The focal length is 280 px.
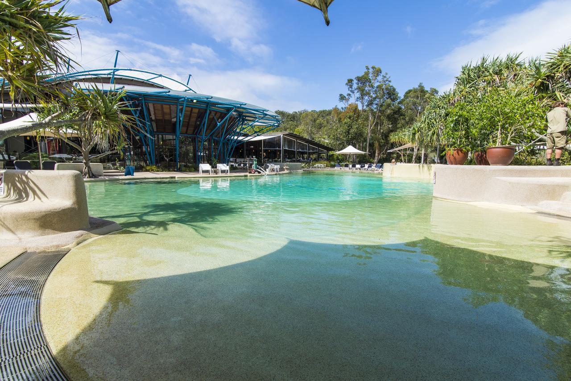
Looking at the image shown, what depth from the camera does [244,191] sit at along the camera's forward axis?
12.2 m

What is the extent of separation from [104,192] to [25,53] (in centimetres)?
802

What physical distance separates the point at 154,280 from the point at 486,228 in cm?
574

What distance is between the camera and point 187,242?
14.7 ft

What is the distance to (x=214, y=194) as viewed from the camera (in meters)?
10.9

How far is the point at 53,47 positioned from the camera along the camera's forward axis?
159 inches

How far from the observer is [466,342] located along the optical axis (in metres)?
1.99

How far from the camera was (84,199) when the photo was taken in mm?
4676

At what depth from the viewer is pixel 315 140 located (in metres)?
55.2

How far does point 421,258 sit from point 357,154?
36794 mm

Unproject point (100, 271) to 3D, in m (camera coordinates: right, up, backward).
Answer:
(-2.12, -0.94, -3.20)

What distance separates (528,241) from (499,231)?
59 centimetres

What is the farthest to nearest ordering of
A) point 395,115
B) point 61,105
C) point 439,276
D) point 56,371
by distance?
point 395,115
point 61,105
point 439,276
point 56,371

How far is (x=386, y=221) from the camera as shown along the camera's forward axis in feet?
20.6

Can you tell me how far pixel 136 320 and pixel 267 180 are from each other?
15905 millimetres

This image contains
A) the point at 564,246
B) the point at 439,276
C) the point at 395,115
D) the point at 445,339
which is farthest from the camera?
the point at 395,115

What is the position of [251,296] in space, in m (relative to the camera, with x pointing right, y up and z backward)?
(-0.33, -1.03, -2.70)

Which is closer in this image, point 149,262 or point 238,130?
point 149,262

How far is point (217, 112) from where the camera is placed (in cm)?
2475

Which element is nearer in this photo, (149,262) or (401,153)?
(149,262)

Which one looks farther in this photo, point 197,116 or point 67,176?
point 197,116

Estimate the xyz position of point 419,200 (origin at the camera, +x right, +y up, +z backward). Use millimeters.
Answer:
(4625, -332, -9648)

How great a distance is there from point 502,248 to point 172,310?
4578 mm
